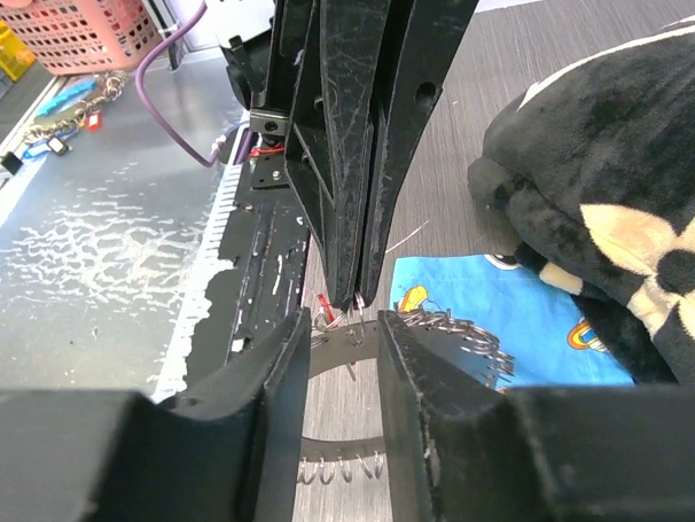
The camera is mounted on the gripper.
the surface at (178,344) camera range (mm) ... 441
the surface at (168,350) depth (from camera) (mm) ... 441
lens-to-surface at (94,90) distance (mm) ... 801
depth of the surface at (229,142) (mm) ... 627
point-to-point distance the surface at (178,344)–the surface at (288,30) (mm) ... 355
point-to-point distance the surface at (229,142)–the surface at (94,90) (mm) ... 364
